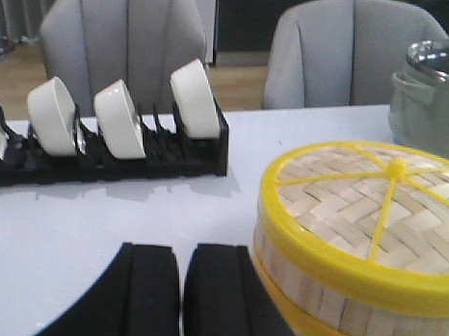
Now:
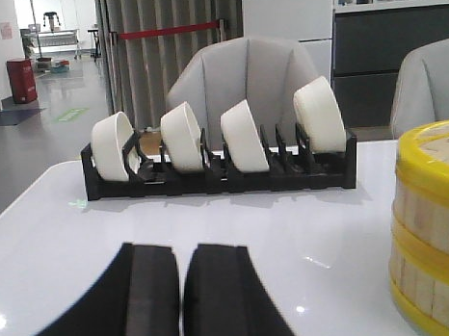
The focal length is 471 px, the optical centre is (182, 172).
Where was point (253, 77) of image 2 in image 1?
[135, 11]
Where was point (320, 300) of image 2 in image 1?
hidden
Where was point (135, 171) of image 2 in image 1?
[0, 156]
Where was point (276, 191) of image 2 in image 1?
[152, 178]
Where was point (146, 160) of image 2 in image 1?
[14, 136]
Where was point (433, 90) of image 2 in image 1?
[304, 53]
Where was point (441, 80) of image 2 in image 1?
[312, 44]
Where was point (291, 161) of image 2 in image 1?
[168, 142]
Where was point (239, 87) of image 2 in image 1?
[120, 21]
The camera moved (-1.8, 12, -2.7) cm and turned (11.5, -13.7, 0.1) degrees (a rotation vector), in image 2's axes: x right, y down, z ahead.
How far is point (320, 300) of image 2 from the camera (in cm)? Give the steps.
Match in image 1: hidden, so can't triangulate
Depth ~ 44.2 cm
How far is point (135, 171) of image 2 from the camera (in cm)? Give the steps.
Match in image 1: (0, 156)
Lens distortion: small
Corrected for the turn = (0, 156) rotated by (-11.5, 13.7, -0.1) degrees = (119, 250)
Disparity in y = 250 - 171 = 79 px
Pixels from centre = 250 - 172 = 78 px
Depth = (focal length * move down - pixels from centre * move ahead) / disparity = (471 * 12 - 78 * (-2.7)) / 79 = (5652 - (-210.6)) / 79 = 5862.6 / 79 = 74.2 cm
